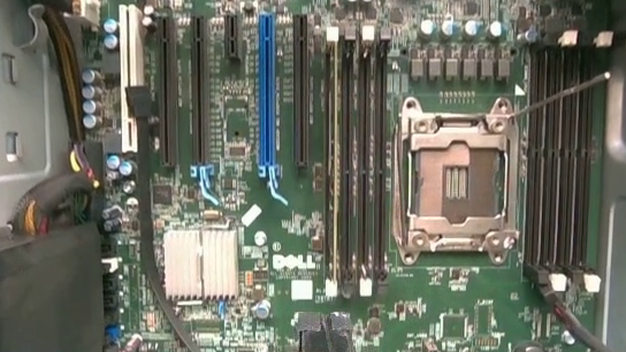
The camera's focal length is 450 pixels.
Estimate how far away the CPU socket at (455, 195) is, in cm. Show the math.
Actual size ~ 8.4 cm
Opposite edges: (455, 114), (455, 251)
Size in the image = 251 - 114 = 137 px
Distance from the camera = focal length * actual size / size in the image = 450 * 8.4 / 137 = 27.6 cm
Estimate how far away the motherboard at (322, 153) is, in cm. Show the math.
Actual size ~ 30.7 cm
Opposite edges: (105, 152), (600, 156)
Size in the image = sqrt((600 - 105)**2 + (156 - 152)**2) = 495 px
Distance from the camera = focal length * actual size / size in the image = 450 * 30.7 / 495 = 27.9 cm
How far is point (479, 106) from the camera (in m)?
0.277
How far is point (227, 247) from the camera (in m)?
0.277
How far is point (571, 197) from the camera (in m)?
0.278
